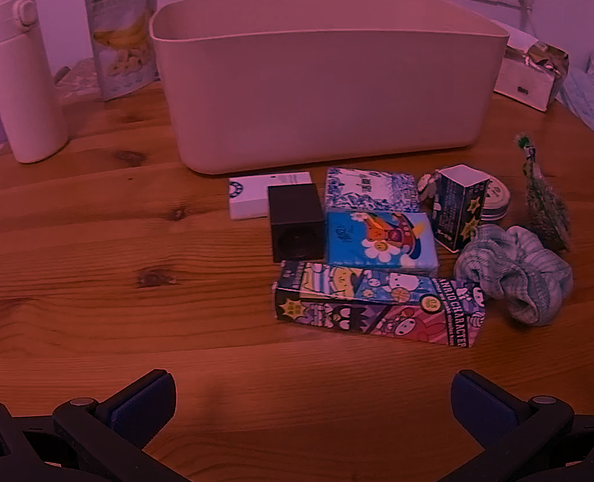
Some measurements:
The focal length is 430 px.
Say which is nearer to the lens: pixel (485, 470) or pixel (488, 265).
pixel (485, 470)
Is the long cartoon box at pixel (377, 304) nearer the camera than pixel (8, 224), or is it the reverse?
long cartoon box at pixel (377, 304)
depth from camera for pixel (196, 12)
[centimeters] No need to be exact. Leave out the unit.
40
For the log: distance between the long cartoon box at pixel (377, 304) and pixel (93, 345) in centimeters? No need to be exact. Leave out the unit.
16
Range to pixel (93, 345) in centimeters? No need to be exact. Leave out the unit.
22
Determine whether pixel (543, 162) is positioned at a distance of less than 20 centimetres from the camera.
no
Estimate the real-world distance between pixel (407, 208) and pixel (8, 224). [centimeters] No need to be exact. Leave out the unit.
32
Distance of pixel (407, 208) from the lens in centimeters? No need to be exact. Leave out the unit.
27
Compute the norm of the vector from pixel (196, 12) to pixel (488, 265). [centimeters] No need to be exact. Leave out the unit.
38
